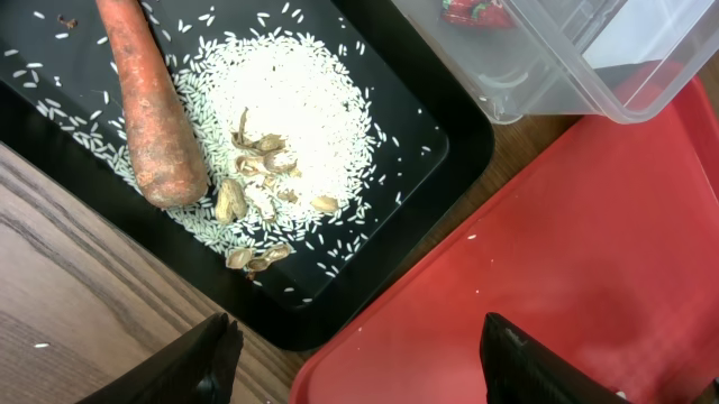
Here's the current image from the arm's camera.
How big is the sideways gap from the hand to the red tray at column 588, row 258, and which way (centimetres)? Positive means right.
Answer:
19.2
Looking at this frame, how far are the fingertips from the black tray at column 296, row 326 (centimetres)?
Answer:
15.4
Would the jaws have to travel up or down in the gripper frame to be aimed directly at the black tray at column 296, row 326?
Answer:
down
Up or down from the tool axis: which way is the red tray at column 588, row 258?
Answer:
down
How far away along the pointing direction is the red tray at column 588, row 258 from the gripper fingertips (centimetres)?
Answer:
18.1
